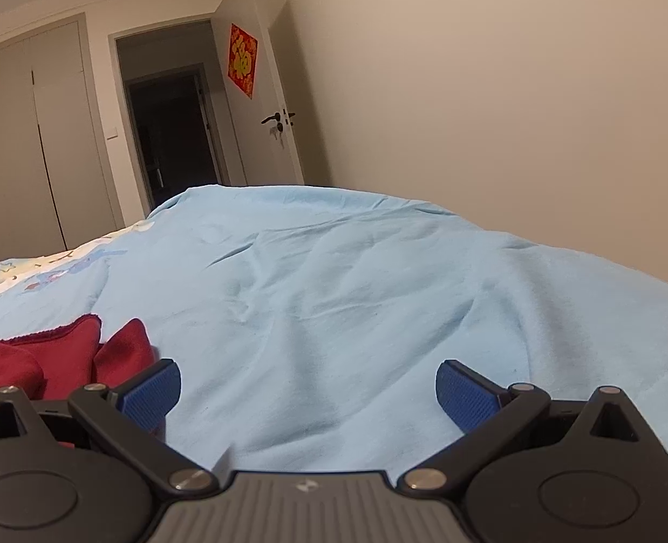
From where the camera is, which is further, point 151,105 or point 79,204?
point 151,105

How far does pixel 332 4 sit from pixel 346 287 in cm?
224.6

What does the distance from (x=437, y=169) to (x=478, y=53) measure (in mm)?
579

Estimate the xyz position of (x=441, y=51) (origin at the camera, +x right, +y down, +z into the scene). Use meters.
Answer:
(0.445, -0.881, 1.400)

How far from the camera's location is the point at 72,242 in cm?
249.1

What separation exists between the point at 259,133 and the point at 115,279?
221.3 centimetres

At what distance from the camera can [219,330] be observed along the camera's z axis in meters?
0.27

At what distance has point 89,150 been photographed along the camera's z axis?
8.027 feet

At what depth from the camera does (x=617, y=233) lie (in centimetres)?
99.9

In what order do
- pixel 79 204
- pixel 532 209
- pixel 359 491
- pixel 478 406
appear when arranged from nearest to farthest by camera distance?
pixel 359 491
pixel 478 406
pixel 532 209
pixel 79 204

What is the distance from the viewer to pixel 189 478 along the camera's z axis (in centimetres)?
5.7

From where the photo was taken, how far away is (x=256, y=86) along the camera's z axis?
7.712 ft

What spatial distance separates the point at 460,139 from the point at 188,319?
1.49 m

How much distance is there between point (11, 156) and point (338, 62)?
8.063ft

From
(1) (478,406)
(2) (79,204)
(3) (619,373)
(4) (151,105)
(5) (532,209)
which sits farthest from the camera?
(4) (151,105)

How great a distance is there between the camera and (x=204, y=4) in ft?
8.45

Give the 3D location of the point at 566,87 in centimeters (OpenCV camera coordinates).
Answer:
(72.3, -55.6, 98.3)

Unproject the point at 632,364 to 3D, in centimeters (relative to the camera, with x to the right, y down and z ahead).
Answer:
(13.3, 4.1, 13.8)

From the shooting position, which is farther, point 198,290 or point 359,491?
point 198,290

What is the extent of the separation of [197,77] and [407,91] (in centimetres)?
314.7

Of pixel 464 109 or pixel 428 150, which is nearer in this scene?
pixel 464 109

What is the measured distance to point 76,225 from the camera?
248.8 centimetres

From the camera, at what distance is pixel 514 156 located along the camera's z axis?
1.29 metres
